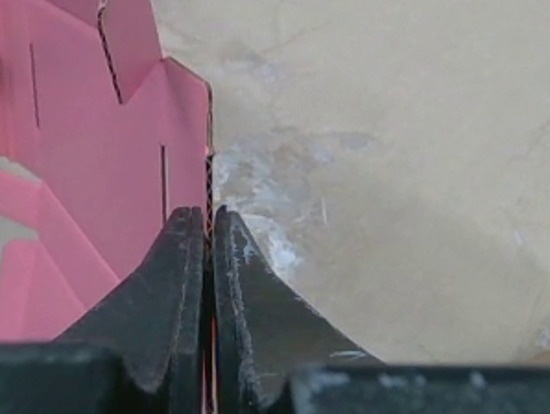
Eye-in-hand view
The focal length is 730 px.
What distance is the point at (213, 241) from the camera at?
[A] 12.4cm [B] 17.6cm

A

distance from camera to the point at (510, 185)?
[A] 16.1cm [B] 45.4cm [C] 27.0cm

B

Camera-to-point at (100, 170) range?
[A] 20.6cm [B] 12.0cm [C] 35.3cm [D] 7.0cm

A

Is the point at (69, 239) less than 39cm from the camera?
[A] Yes [B] No

A

What's the z-distance of the point at (227, 145) from the camera?
[A] 48.4cm [B] 30.7cm

A

Which one is deeper in the image, the point at (268, 329) or the point at (106, 246)?
[A] the point at (268, 329) [B] the point at (106, 246)

B

Say how far the point at (227, 145) is from the point at (268, 329).
[A] 67.1cm [B] 24.2cm [C] 111.7cm [D] 40.3cm

D

